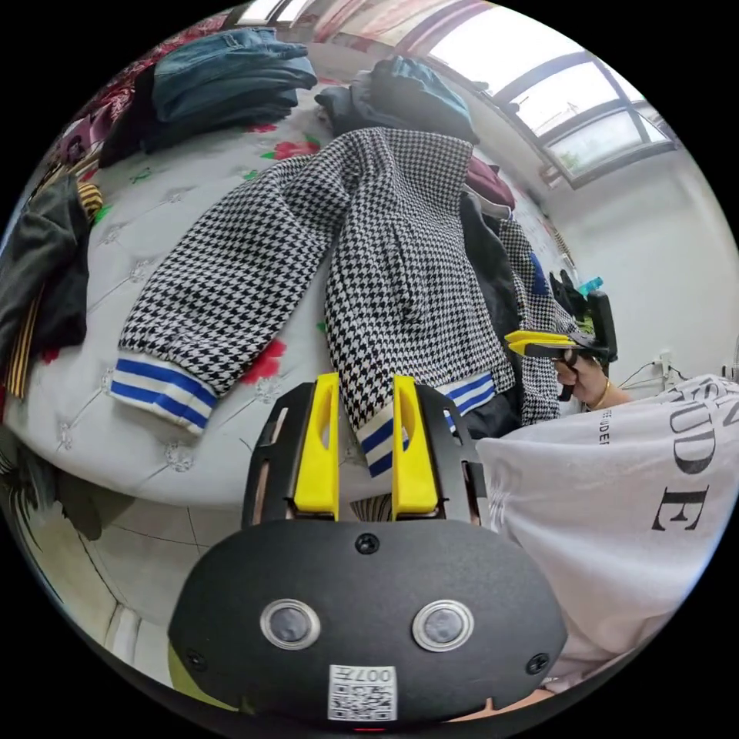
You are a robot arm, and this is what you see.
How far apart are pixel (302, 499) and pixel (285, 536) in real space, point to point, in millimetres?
Approx. 16 millimetres.
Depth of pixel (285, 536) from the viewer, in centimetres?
Approx. 4.5 centimetres.
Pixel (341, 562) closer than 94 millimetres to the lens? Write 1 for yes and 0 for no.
1
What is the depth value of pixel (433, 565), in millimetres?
Approx. 40 millimetres.
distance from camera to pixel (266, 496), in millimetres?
Approx. 60 millimetres.
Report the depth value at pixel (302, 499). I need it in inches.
Approx. 2.4 inches.
